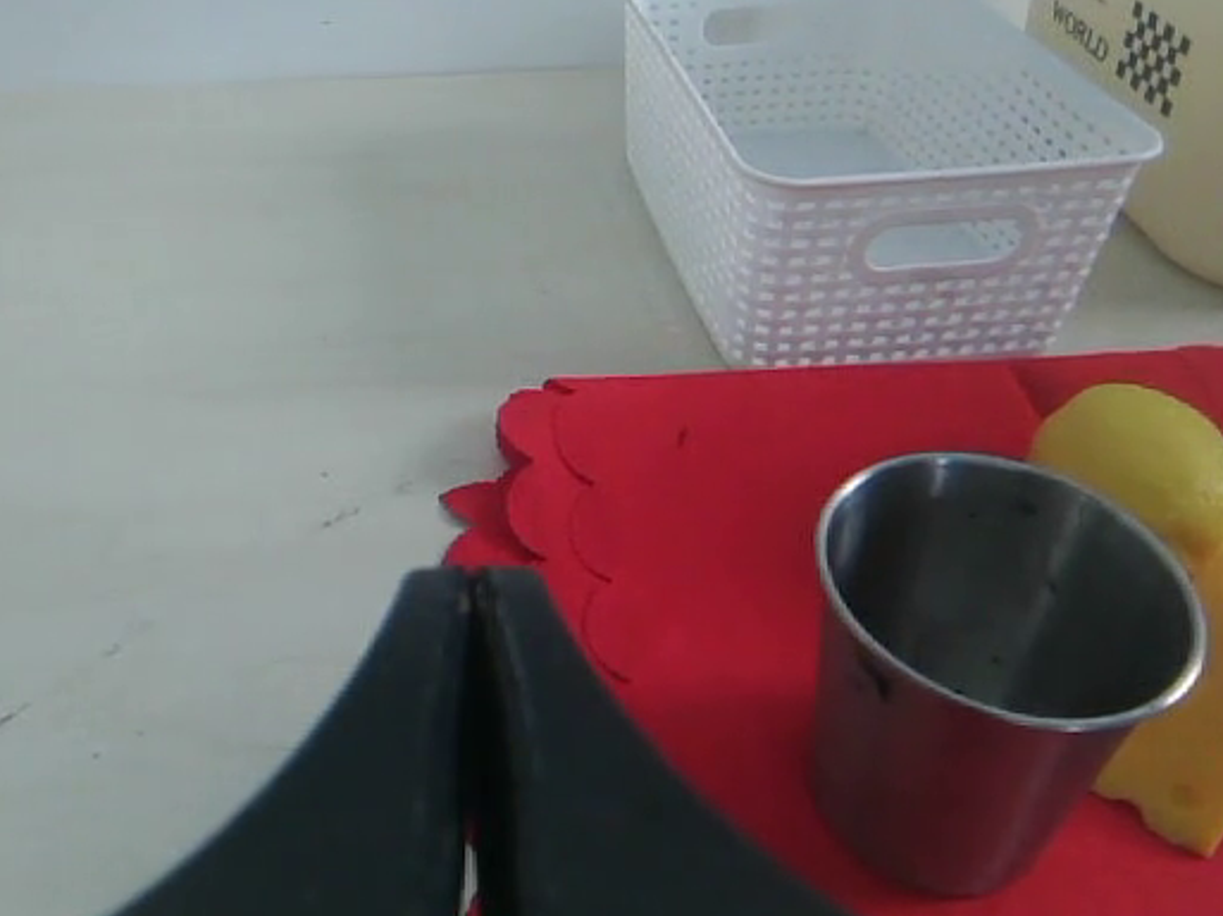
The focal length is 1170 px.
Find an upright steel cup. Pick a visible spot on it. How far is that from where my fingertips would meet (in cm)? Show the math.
Where the fingertips would meet: at (484, 653), depth ≈ 12.0 cm
Upright steel cup: at (997, 671), depth ≈ 29.7 cm
Forward = object depth − fingertip depth = 29.7 − 12.0 = 17.7 cm
Right of the fingertips ≈ 13.1 cm
Down from the fingertips ≈ 5.1 cm
Straight-line distance = √(forward² + right² + down²) = √(17.7² + 13.1² + 5.1²) = 22.6 cm
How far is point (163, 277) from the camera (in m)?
0.504
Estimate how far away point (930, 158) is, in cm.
54.1
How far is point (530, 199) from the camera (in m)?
0.552
